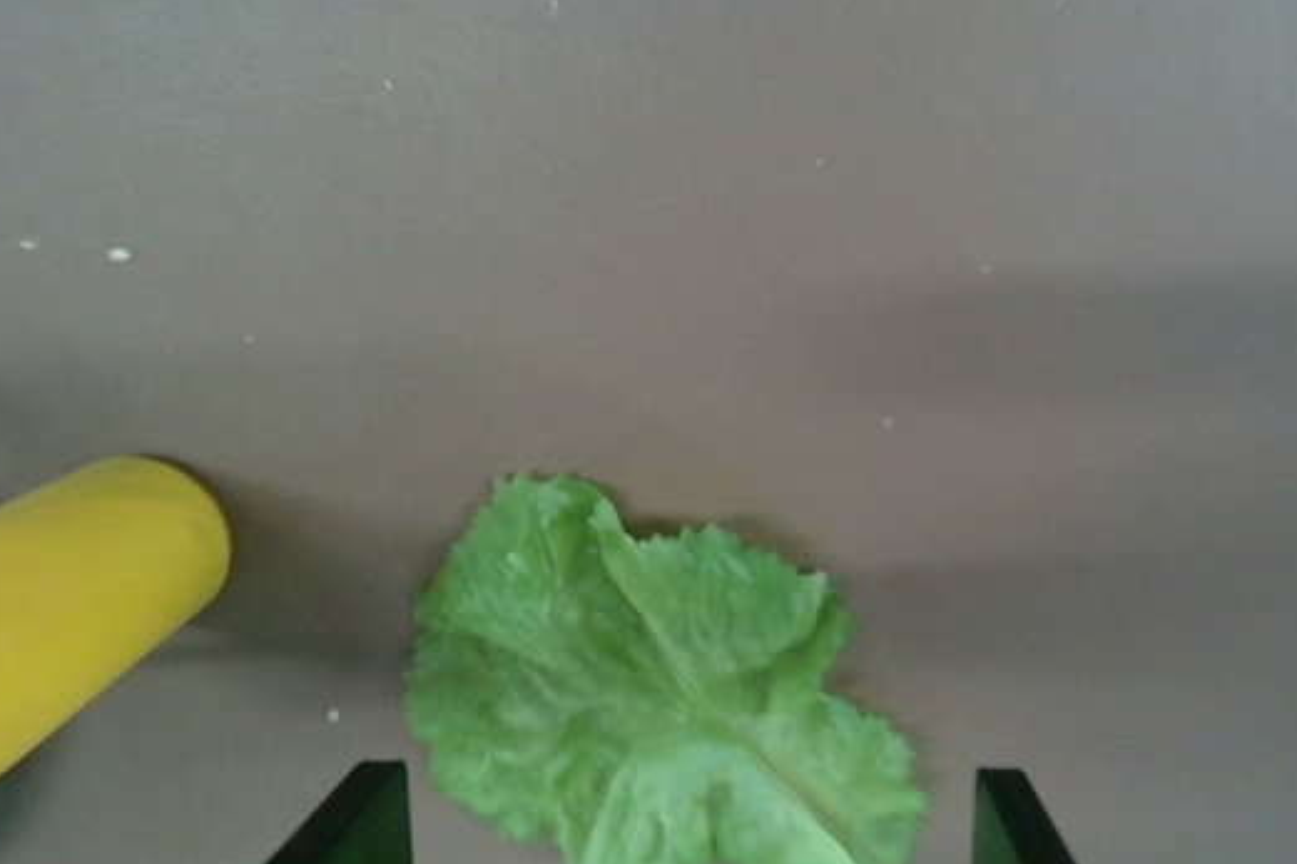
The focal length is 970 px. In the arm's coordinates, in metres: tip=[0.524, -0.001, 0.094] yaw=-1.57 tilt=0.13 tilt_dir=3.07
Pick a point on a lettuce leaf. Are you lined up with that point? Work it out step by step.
Lettuce leaf: at (621, 700)
Where the gripper would land: (720, 592)
Gap right in the image: about -0.029 m
Gap up in the image: about -0.036 m
Image right, in the arm's axes = (cos(yaw), sin(yaw)) = (cos(-1.57), sin(-1.57)) = (0.001, -1.000)
Image up, in the arm's axes = (-sin(yaw), cos(yaw)) = (1.000, 0.001)
Move = gap right * image right + gap up * image up = -0.029 * (0.001, -1.000) + (-0.036) * (1.000, 0.001) = (-0.036, 0.029) m
New position = tip + move = (0.524, -0.001) + (-0.036, 0.029) = (0.488, 0.028) m
Length of the move = sqrt((-0.036)^2 + 0.029^2) = 0.046 m
Lined up (within 0.02 m)? 0.046 >= 0.02, so no
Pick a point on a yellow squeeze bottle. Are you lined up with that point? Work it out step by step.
Yellow squeeze bottle: at (90, 568)
Where the gripper would land: (720, 592)
Gap right in the image: about -0.135 m
Gap up in the image: about 0.022 m
Image right, in the arm's axes = (cos(yaw), sin(yaw)) = (cos(-1.57), sin(-1.57)) = (0.001, -1.000)
Image up, in the arm's axes = (-sin(yaw), cos(yaw)) = (1.000, 0.001)
Move = gap right * image right + gap up * image up = -0.135 * (0.001, -1.000) + 0.022 * (1.000, 0.001) = (0.022, 0.135) m
New position = tip + move = (0.524, -0.001) + (0.022, 0.135) = (0.546, 0.134) m
Length of the move = sqrt(0.022^2 + 0.135^2) = 0.137 m
Lined up (within 0.02 m)? 0.137 >= 0.02, so no
